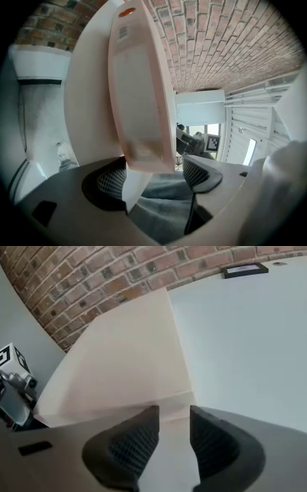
Looking through the camera, the dark plaque @ (246,271) is about 27.8 centimeters away.
The distance from the camera to pixel (165,264) is 38.4 centimeters.
Between pixel (184,333) and pixel (129,265), the more distant from the lens is pixel (129,265).
Comparing how far pixel (203,396) and pixel (68,271) are from the camera, the nearer is pixel (203,396).
Measured from the camera, pixel (233,308) is 23.4 centimeters away.
The vector from the dark plaque @ (246,271) to pixel (203,396) has a length of 44.7 centimeters.
The photo places pixel (276,253) at a depth of 25.6 centimeters.
